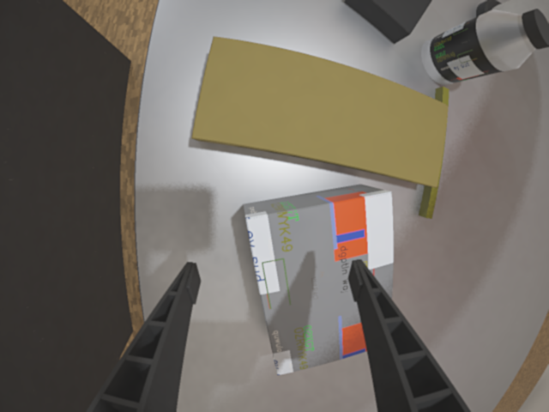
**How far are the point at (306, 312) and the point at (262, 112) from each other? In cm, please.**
15cm

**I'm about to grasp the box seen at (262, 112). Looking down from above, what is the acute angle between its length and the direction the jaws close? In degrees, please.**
11 degrees

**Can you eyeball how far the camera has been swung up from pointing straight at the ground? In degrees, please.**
13 degrees

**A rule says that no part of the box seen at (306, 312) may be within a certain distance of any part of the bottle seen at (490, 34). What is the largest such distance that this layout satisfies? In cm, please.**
14cm

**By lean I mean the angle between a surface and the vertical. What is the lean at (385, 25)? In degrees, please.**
0 degrees

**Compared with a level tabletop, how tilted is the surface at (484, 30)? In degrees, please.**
89 degrees

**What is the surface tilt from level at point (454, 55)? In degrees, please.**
90 degrees

